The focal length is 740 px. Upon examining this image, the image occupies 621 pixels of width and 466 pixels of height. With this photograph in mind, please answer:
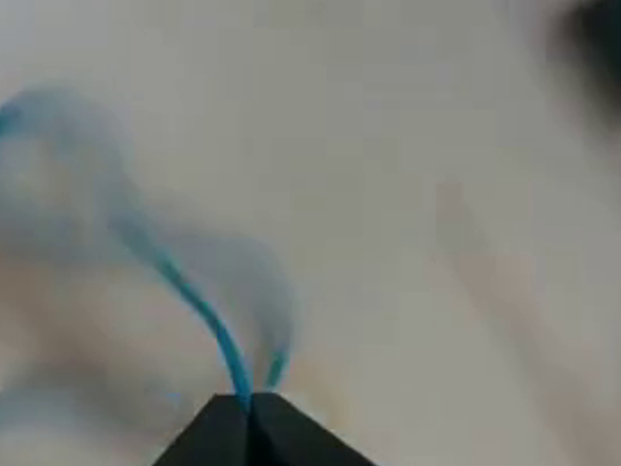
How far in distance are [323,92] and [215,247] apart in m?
0.035

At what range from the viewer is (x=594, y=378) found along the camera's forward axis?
0.554ft

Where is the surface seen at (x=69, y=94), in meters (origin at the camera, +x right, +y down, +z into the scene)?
(-0.043, -0.025, 0.130)

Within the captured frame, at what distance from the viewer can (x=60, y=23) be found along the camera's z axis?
0.129 m

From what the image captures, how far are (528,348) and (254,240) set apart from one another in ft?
0.209

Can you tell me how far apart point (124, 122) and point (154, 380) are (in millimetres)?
50

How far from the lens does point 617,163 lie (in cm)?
16.4

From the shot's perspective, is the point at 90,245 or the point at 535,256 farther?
the point at 535,256

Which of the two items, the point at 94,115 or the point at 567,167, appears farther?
the point at 567,167

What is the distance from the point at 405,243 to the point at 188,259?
0.043m

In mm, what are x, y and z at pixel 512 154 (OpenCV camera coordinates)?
(39, -15, 157)

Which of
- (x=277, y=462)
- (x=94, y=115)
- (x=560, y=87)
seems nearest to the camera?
(x=277, y=462)

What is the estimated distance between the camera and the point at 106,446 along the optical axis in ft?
0.455

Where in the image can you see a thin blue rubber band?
(218,325)

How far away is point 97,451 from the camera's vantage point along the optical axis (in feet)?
0.454

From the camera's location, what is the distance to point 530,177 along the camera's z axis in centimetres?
15.9

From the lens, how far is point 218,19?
13.7 cm

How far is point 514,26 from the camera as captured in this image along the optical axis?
0.154m
